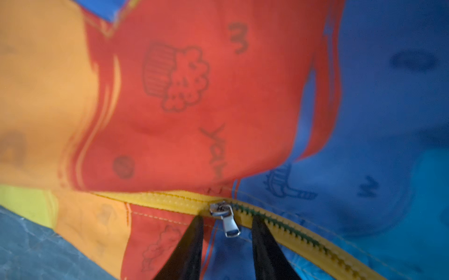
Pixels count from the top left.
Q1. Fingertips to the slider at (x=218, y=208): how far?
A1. It measures 0.014 meters.

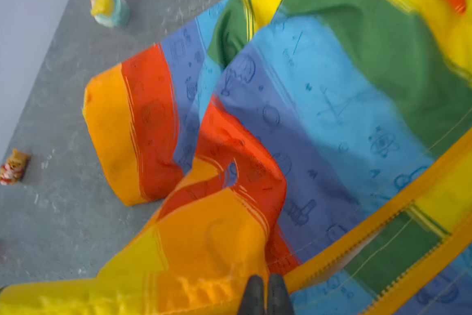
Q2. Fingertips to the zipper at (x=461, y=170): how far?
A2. It measures 0.132 meters.

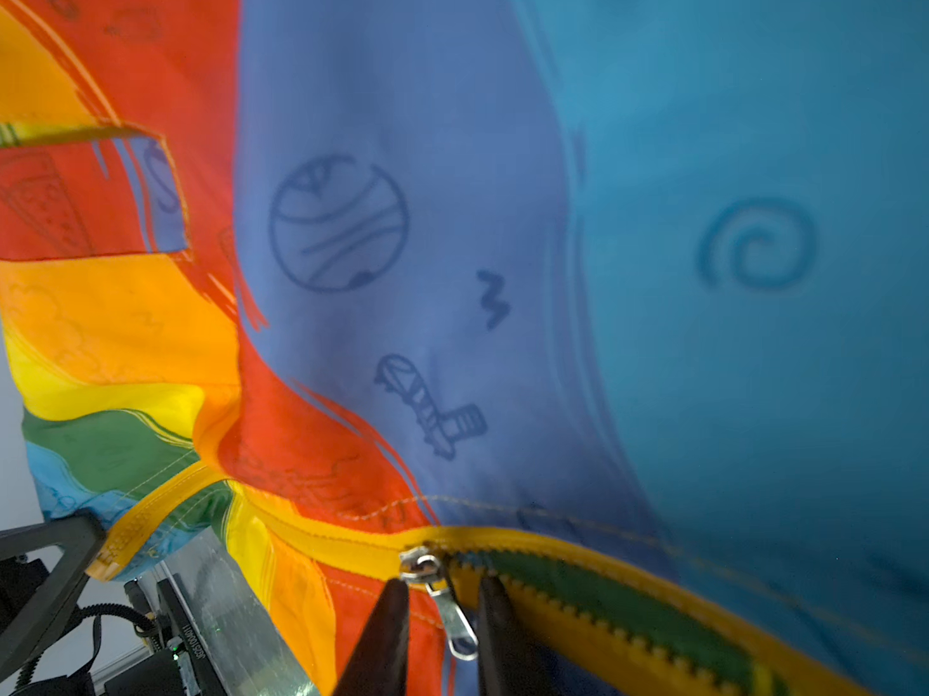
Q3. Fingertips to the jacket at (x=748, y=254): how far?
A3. It measures 0.085 meters.

